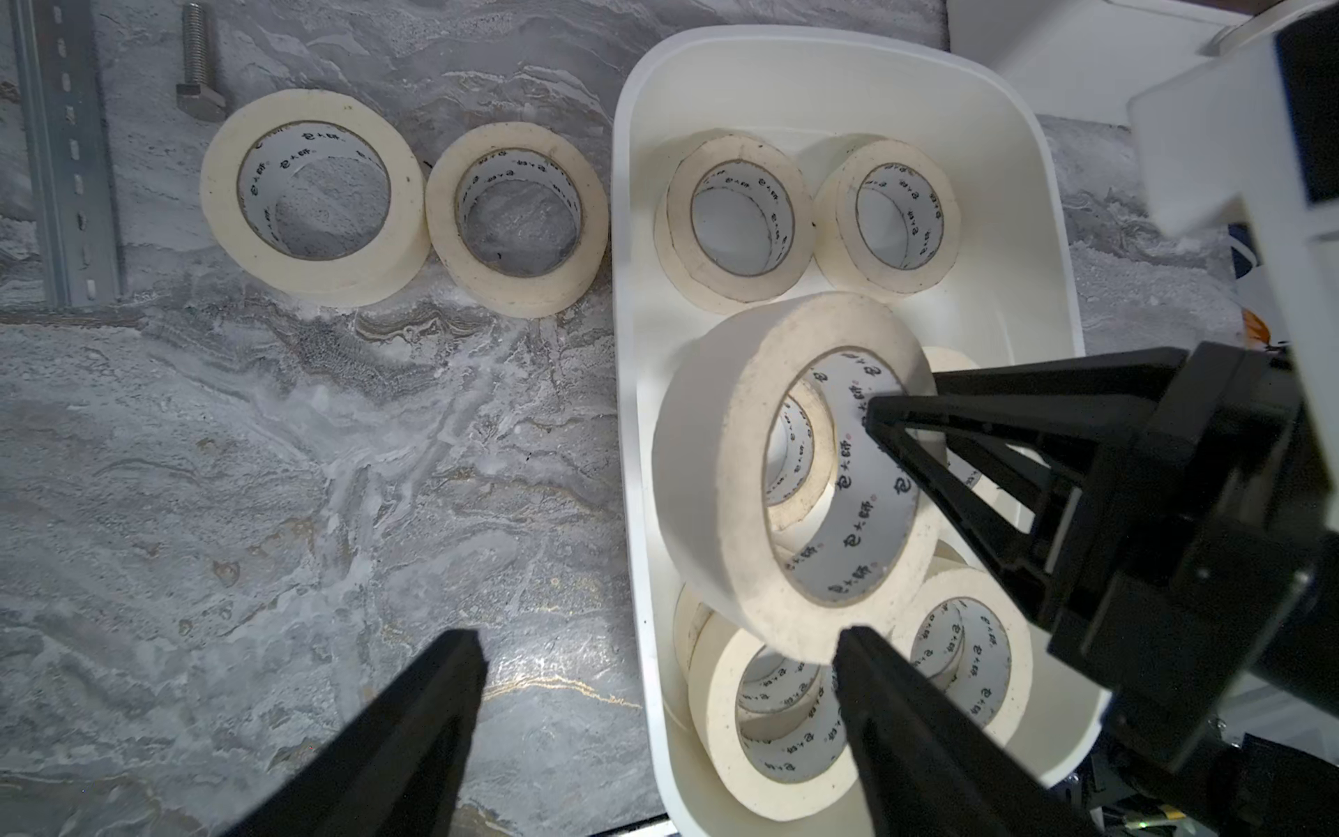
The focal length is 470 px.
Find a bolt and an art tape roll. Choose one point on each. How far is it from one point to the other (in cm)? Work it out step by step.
Bolt: at (202, 102), depth ≈ 28.3 cm
Art tape roll: at (504, 152), depth ≈ 30.3 cm
Gap in the image plane ≈ 17.8 cm
Depth gap = 30.3 − 28.3 = 2.0 cm
Total distance = √(gap in the image plane² + depth gap²) = √(17.8² + 2.0²) = 17.9 cm
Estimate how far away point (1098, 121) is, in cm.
46.8
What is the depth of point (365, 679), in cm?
29.1
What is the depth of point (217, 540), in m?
0.28
